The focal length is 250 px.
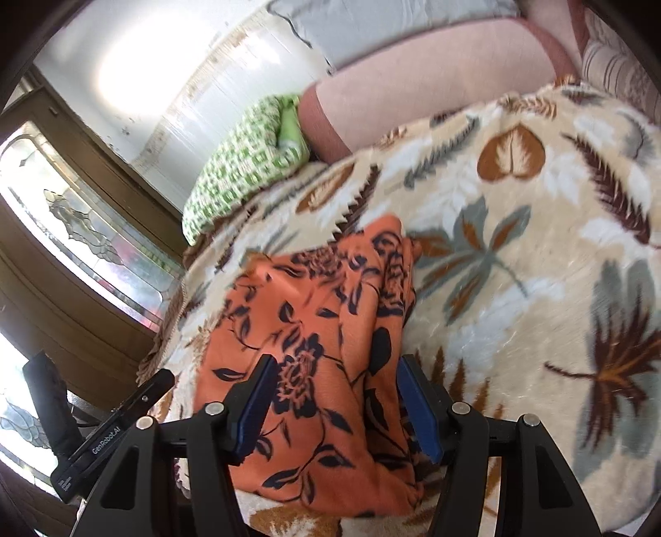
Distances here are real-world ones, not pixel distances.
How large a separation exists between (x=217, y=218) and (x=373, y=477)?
0.73 m

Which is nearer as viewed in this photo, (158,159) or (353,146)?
(353,146)

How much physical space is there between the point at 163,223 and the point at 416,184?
1.20 m

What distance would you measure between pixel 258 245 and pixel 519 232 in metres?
0.46

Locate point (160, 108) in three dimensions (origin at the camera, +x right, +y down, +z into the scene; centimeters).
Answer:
(-76.9, -80.7, 69.8)

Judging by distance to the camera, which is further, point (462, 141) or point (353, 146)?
point (353, 146)

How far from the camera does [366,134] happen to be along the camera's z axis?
0.51 metres

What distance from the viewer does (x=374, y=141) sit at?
0.52 meters

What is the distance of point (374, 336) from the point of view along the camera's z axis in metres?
0.16

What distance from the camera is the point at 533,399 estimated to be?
111mm

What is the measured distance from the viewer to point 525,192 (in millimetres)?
204

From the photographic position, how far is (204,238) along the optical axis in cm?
65.0

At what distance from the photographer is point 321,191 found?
0.48 metres

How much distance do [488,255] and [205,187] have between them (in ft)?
2.44

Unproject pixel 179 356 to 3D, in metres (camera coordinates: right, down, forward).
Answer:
(-0.322, 0.136, 0.444)

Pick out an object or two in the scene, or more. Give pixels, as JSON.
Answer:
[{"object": "wooden glazed door", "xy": [82, 231]}, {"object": "garment", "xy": [313, 331]}]

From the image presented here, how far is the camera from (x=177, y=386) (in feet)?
1.24

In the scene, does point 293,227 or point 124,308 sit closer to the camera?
point 293,227
